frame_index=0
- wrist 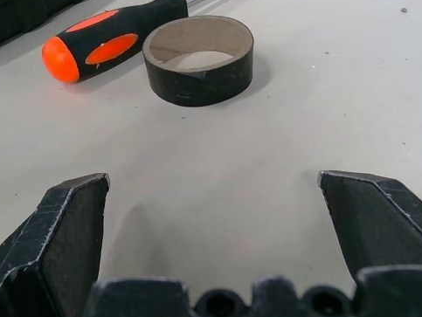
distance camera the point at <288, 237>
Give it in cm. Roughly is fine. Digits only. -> 11
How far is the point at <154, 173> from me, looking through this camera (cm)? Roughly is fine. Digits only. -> 13
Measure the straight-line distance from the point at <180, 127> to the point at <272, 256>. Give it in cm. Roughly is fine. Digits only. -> 7
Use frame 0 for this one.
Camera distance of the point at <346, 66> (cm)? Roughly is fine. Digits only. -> 18
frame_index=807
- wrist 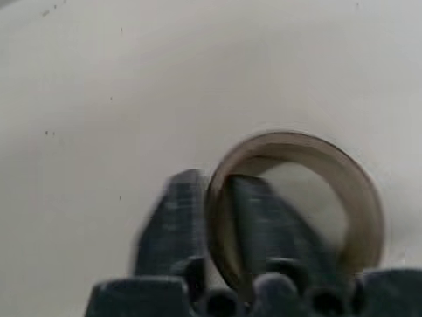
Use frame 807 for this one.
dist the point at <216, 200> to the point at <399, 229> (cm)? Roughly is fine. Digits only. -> 6
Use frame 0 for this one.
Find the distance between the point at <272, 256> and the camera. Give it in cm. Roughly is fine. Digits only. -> 10
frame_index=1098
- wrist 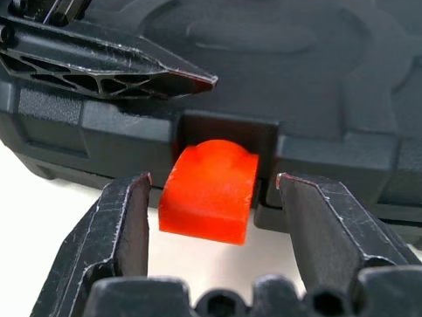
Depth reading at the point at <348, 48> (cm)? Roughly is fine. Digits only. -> 16
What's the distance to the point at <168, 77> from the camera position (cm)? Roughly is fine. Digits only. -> 12
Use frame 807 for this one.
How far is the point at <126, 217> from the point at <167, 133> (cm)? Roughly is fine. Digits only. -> 3
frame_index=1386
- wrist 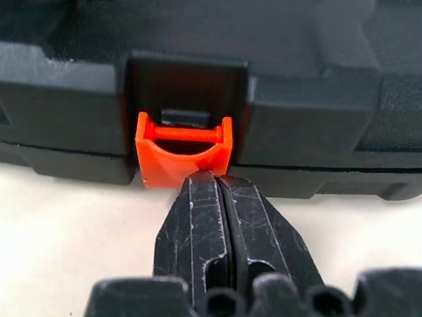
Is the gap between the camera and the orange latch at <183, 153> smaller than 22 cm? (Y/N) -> Y
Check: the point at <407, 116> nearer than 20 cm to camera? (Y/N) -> Y
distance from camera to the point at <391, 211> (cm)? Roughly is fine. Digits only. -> 16
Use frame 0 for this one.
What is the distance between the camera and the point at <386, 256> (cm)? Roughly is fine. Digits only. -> 7
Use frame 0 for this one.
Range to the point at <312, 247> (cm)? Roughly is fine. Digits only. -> 10
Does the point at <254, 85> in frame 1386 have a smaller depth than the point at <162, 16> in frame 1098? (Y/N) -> Y
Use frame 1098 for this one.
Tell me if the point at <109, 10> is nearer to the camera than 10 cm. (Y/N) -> N
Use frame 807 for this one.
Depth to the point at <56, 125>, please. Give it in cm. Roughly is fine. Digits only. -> 12
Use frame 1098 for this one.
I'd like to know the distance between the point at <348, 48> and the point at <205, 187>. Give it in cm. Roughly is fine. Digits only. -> 10
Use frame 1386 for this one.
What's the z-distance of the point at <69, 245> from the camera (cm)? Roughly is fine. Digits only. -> 13
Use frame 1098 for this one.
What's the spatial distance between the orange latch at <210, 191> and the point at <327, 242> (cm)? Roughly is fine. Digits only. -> 5
